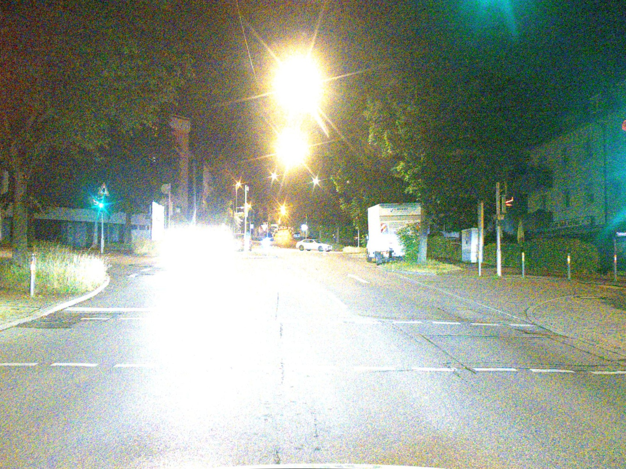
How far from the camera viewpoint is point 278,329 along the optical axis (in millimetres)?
10348

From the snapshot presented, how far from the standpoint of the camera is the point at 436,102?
25.2 m

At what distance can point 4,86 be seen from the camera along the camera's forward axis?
15.8m

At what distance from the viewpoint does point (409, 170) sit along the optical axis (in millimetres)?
27076

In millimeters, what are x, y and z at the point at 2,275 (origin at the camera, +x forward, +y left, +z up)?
(16004, 7952, -1002)

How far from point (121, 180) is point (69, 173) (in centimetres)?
534

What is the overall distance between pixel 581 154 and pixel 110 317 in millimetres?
35972

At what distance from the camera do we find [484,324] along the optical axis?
37.1 ft

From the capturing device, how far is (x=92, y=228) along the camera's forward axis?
6144 centimetres

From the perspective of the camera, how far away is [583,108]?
44.6 metres

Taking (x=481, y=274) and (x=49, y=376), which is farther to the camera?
(x=481, y=274)

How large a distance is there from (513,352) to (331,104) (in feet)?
122

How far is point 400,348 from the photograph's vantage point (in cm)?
870

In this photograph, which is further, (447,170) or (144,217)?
(144,217)

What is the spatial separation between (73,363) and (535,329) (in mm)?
7595

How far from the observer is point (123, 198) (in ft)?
154

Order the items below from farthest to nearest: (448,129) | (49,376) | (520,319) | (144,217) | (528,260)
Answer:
(144,217), (528,260), (448,129), (520,319), (49,376)

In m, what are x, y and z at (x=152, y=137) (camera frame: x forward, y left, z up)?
(49.64, 12.70, 7.34)

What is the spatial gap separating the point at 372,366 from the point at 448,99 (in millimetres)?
19491

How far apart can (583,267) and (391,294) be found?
47.7 feet

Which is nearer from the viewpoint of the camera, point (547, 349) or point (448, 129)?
point (547, 349)

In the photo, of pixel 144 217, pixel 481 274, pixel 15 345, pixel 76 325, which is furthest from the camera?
pixel 144 217

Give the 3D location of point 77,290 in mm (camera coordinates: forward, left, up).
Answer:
(14466, 5426, -1229)
